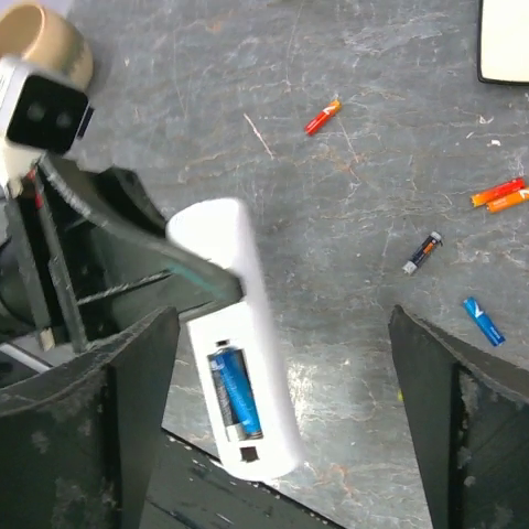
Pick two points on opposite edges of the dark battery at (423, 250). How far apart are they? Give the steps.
Actual span ≈ 4.4 cm
Edges: (404, 272), (439, 234)
Apparent span = √((439 − 404)² + (272 − 234)²) = 52 px
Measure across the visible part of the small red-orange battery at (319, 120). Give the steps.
Actual span ≈ 4.5 cm
Edges: (306, 133), (340, 101)
Apparent span = √((340 − 306)² + (133 − 101)²) = 47 px
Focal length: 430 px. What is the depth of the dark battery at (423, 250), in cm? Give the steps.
Distance from the camera = focal length × actual span / apparent span = 430 × 4.4 / 52 = 36.4 cm
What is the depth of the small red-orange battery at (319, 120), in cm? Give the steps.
Distance from the camera = focal length × actual span / apparent span = 430 × 4.5 / 47 = 41.2 cm
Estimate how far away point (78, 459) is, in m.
0.079
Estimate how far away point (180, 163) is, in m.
0.484
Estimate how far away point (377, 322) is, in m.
0.375
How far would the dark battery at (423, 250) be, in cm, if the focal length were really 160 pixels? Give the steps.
Distance from the camera = focal length × actual span / apparent span = 160 × 4.4 / 52 = 13.5 cm
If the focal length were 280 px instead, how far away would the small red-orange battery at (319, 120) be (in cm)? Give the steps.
Distance from the camera = focal length × actual span / apparent span = 280 × 4.5 / 47 = 26.8 cm
